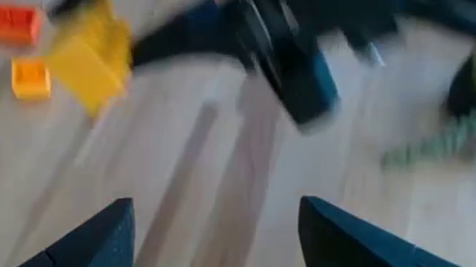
The red-orange block seen at (3, 22) is the goal; which way does the yellow block seen at (88, 60) move relative to the camera: farther or closer?
=> Farther
Which sideways direction, as seen in the image, moves the gripper away from the yellow block seen at (88, 60)?
=> Right
Determine if the yellow block seen at (88, 60) sits right or left of the red-orange block seen at (3, 22) in the picture.
=> Right
